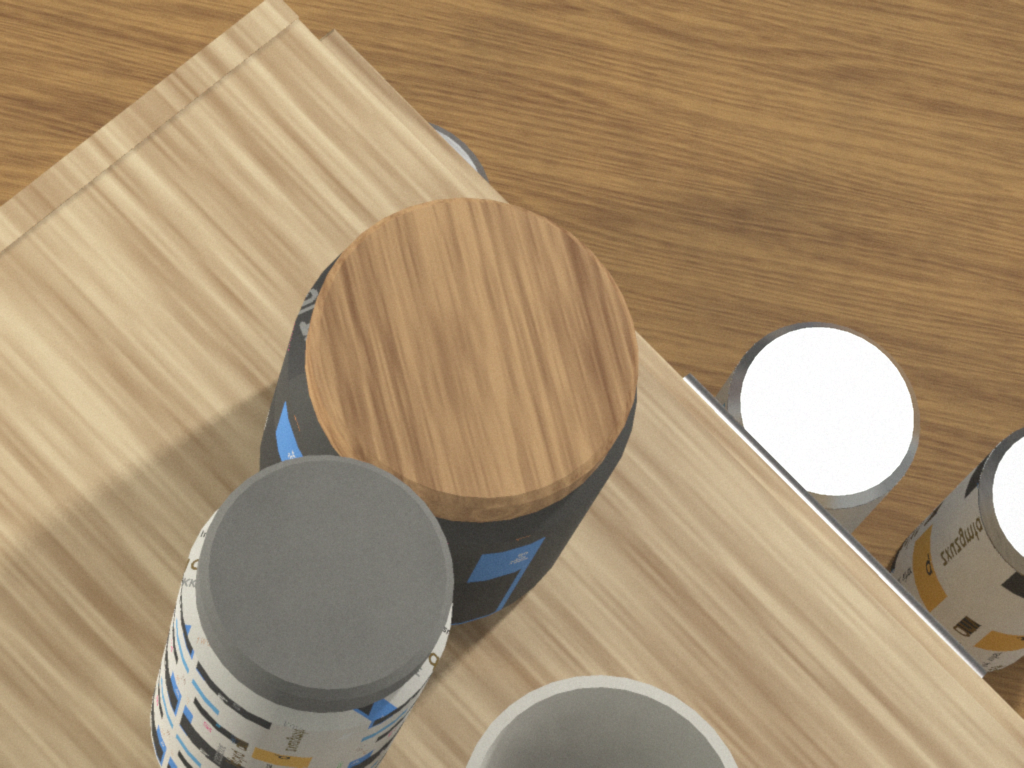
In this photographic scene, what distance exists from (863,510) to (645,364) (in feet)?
0.88

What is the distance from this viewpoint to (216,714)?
2.250 feet

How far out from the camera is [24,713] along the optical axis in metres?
0.78

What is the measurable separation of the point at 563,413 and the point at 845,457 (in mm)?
383

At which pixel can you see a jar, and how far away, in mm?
(304, 622), 656 mm

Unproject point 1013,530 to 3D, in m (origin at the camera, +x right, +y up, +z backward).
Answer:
(0.183, -0.053, -1.082)

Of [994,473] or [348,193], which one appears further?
[994,473]

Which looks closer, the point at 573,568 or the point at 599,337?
the point at 599,337

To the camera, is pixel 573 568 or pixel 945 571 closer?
pixel 573 568

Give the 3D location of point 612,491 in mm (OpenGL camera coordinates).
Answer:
(28, -30, -830)

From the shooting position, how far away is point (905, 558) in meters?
1.18

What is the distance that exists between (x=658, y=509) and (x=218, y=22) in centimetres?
47.4

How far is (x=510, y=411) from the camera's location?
72.5 cm

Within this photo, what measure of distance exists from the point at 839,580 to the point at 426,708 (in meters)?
0.12

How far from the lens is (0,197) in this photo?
46.86 inches

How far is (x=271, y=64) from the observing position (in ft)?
2.81

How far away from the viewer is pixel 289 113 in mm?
854

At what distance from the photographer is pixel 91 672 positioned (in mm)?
786
